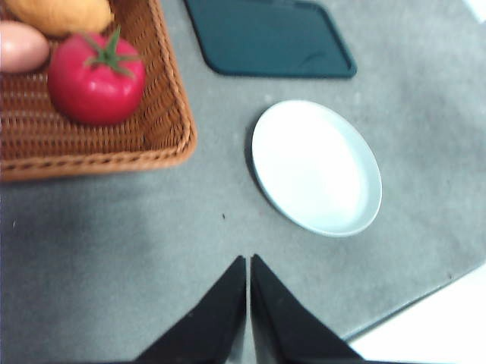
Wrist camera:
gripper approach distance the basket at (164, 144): 20.9 cm.
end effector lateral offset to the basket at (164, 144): 8.0 cm left.
